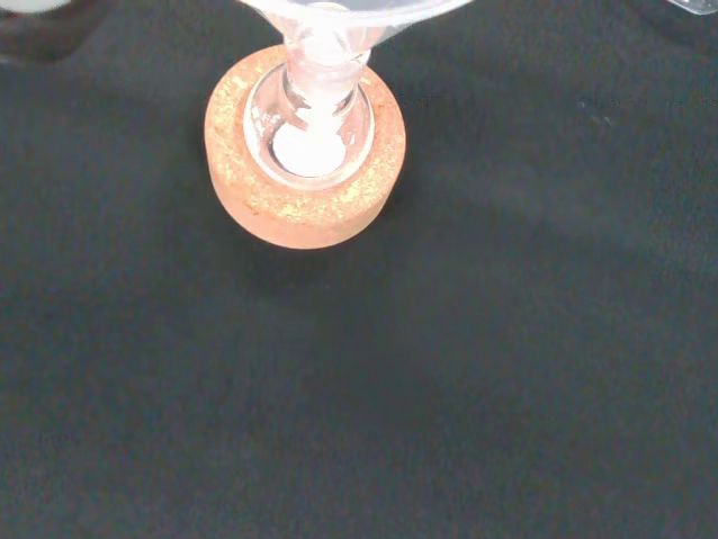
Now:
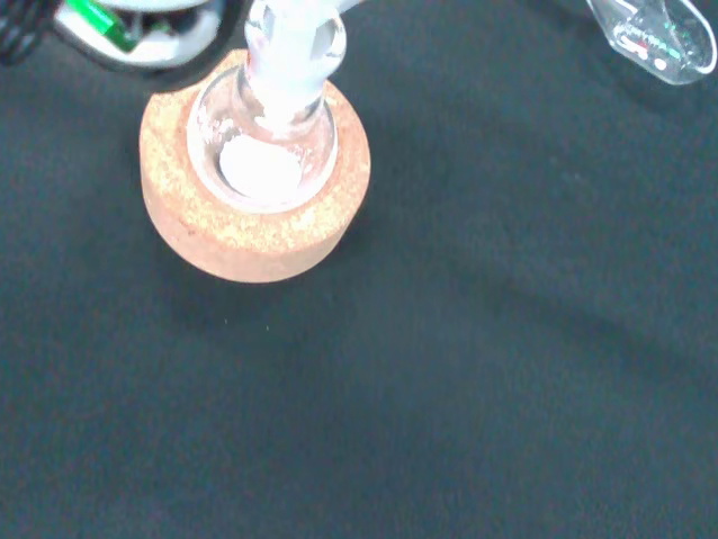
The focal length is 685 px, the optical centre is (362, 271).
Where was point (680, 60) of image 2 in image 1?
out of view
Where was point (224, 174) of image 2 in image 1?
[278, 159]
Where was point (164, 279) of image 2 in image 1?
[237, 253]
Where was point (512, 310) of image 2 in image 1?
[547, 251]
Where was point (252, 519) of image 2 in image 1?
[331, 447]
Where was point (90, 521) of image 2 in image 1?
[201, 456]
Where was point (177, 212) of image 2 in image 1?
[241, 197]
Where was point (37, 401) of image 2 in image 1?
[148, 363]
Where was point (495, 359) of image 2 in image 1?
[533, 297]
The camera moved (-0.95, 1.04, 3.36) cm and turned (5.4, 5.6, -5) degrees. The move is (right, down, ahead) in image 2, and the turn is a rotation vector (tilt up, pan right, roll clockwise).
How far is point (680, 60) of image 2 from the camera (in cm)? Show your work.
In image 1: out of view, so can't triangulate
Estimated depth ≈ 34.3 cm
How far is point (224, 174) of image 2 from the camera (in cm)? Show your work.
In image 1: (278, 159)
Lens distortion: small
Without the rotation = (278, 159) rotated by (-5.4, -5.6, 5) degrees = (218, 213)
Disparity in y = 213 − 174 = 39 px
Pixels from centre = 213 − 271 = -58 px
Depth = (focal length × move down − pixels from centre × move ahead) / disparity = (685 × 1.04 − (-58) × 3.36) / 39 = (712.4 − (-194.88)) / 39 = 907.28 / 39 = 23.3 cm
